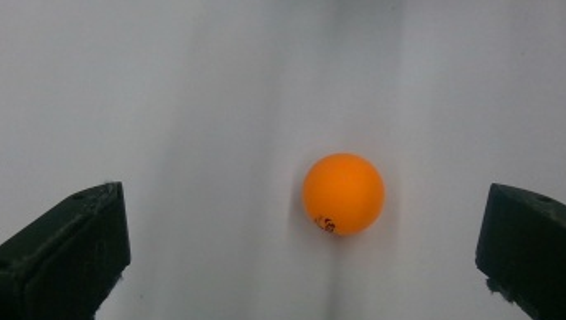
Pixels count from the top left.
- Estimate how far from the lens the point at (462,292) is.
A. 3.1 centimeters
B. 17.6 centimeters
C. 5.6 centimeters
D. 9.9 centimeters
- B. 17.6 centimeters
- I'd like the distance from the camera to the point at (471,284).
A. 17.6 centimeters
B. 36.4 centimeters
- A. 17.6 centimeters
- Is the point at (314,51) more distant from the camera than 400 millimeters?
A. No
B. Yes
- A. No
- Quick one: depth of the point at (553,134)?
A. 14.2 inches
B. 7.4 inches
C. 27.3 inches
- B. 7.4 inches
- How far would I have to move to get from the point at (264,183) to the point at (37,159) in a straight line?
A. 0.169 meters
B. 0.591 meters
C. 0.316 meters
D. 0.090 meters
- A. 0.169 meters
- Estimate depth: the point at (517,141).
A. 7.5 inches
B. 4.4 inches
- A. 7.5 inches
